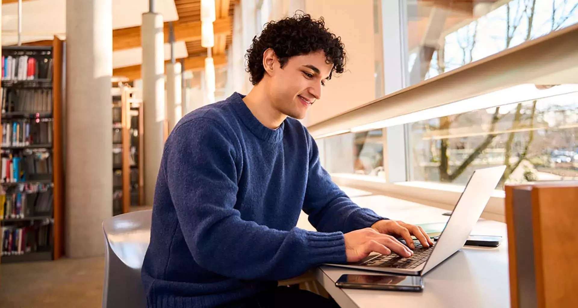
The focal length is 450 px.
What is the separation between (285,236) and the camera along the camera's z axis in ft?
3.35

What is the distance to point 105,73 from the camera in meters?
4.75

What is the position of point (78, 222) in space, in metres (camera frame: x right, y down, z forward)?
(-2.17, 0.71, 4.59)

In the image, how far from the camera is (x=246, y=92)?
885 cm

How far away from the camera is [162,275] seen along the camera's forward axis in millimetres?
1202

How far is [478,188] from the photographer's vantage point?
916 millimetres

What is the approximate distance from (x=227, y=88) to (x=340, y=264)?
14.3 metres

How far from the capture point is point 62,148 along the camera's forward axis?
4676mm

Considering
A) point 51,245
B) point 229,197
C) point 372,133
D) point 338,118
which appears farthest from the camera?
point 51,245

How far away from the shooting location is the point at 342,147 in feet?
15.5

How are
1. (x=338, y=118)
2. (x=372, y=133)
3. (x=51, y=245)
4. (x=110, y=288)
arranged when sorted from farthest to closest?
1. (x=51, y=245)
2. (x=372, y=133)
3. (x=338, y=118)
4. (x=110, y=288)

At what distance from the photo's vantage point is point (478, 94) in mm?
1044

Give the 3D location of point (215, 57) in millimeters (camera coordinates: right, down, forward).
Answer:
(-2425, -3205, 14805)

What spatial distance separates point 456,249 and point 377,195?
1.72m

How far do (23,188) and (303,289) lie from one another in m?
4.14

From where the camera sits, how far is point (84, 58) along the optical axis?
4637 millimetres

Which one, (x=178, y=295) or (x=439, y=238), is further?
(x=178, y=295)

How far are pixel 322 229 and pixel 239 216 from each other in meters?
0.50

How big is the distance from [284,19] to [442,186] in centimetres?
141

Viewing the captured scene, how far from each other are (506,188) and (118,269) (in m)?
1.22

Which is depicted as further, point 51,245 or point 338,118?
point 51,245

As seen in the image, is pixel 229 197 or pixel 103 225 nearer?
pixel 229 197

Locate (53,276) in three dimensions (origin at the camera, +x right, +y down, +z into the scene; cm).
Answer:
(-204, 106, 386)
